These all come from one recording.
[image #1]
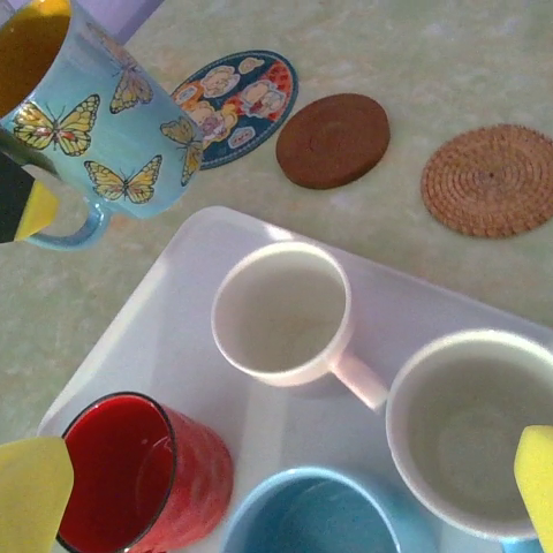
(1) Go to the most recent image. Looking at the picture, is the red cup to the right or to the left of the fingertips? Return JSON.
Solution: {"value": "left"}
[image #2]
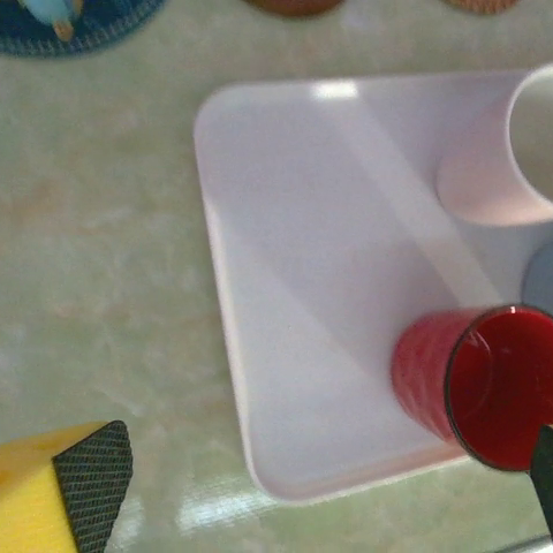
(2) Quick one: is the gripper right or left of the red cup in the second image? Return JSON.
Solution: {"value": "left"}
